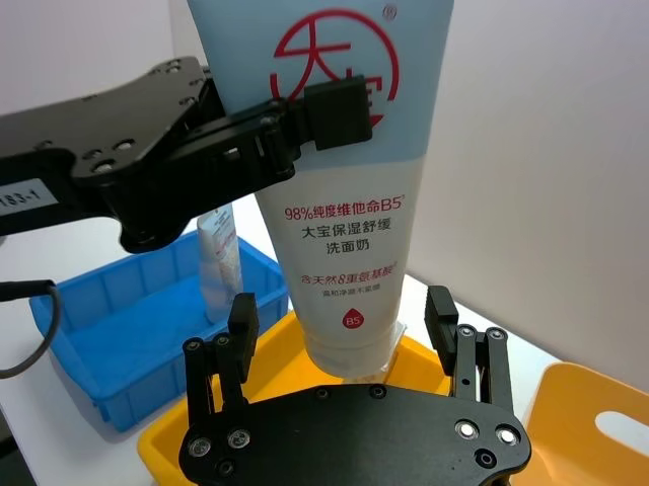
Operator: Can you tell how far the tall white red-lettered plastic tube located at column 345, row 232 is from the camera, in centimetres? No need to be exact. Just the number.
Robot: 13
Operator: whats closer to the camera the point at column 564, row 46 or the point at column 193, row 111
Robot: point at column 193, row 111
Operator: The point at column 28, row 337 farther than the point at column 294, row 452 by, in centimetres? No need to be exact. Just the number.
Robot: 37
Operator: please estimate depth for the point at column 129, row 443
(Unit: centimetres) No need to be exact. Just the number.
Robot: 37
Operator: I'd like the distance from the camera to the point at column 454, row 205. (Unit: centimetres) No need to be exact. Just the number.
Robot: 52
Operator: Depth of the point at column 287, row 36 from the viewer, in centimetres? No need to be exact. Just the number.
Robot: 9
